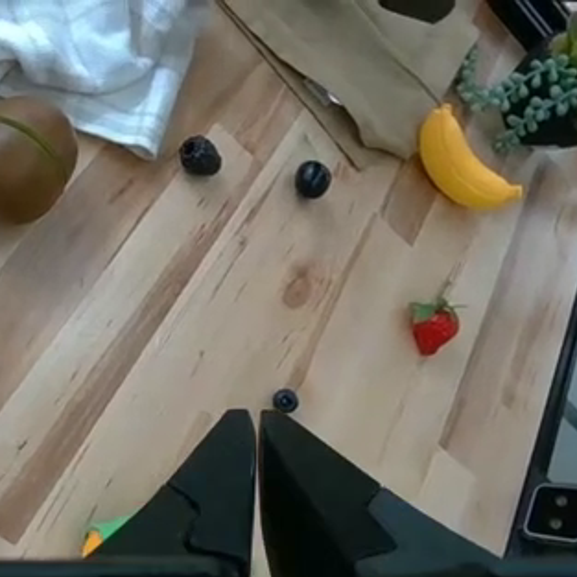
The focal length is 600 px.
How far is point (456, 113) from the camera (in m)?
0.531
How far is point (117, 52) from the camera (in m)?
0.349
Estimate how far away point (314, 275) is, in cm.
41.6
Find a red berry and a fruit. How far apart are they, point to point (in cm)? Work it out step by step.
Red berry: at (434, 316), depth ≈ 43.5 cm
Fruit: at (461, 176), depth ≈ 47.6 cm
Gap in the image plane ≈ 12.0 cm
Depth gap = 47.6 - 43.5 = 4.1 cm
Distance = √(gap in the image plane² + depth gap²) = √(12.0² + 4.1²) = 12.7 cm
